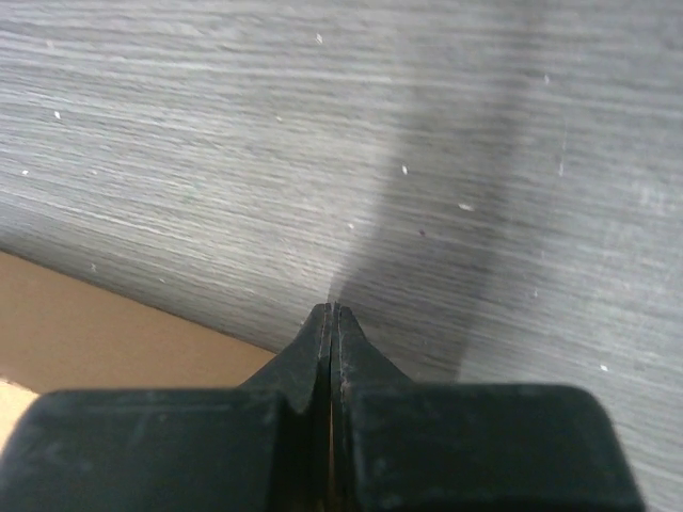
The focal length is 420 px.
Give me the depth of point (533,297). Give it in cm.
Approximately 13 cm
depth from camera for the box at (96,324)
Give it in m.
Approximately 0.17 m
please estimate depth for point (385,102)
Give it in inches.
Approximately 5 in
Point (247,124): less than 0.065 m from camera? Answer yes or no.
No
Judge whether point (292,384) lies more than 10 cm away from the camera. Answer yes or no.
No
